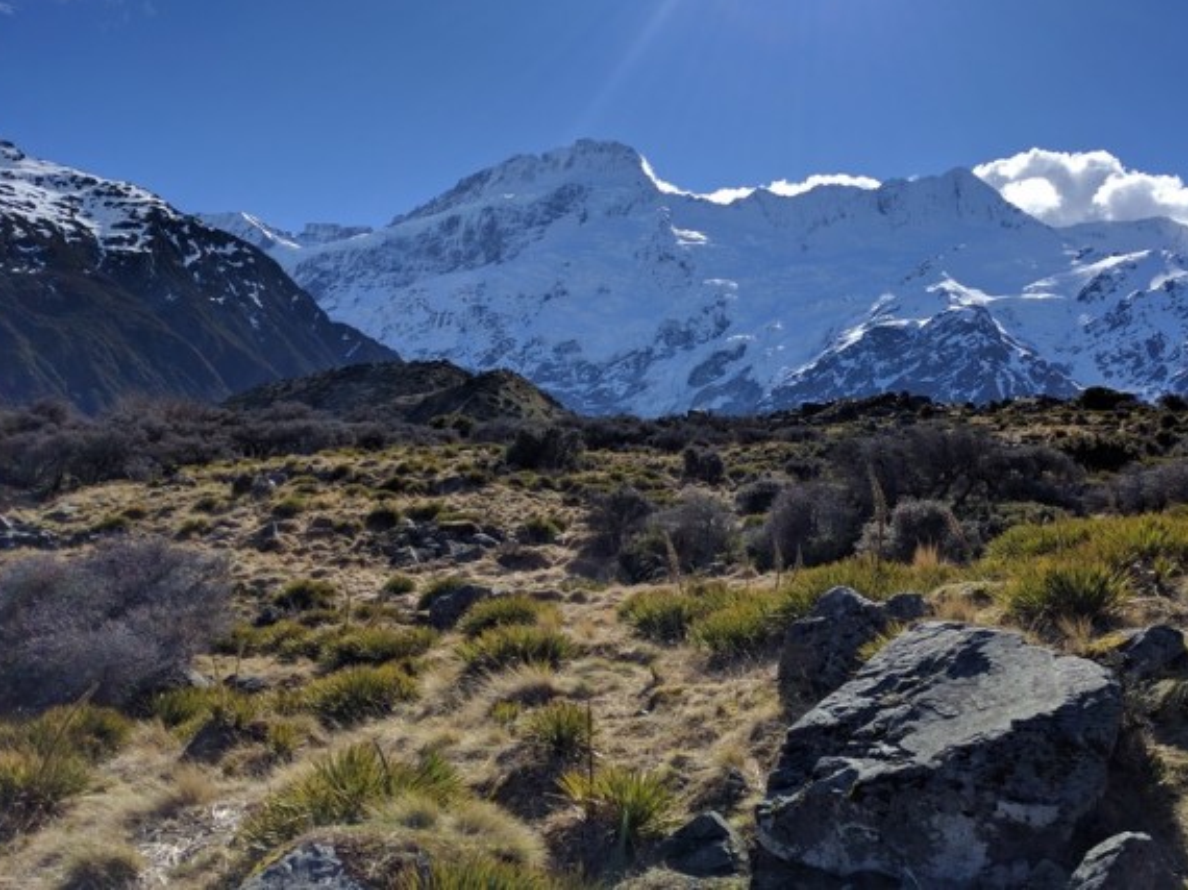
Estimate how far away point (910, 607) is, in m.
8.09
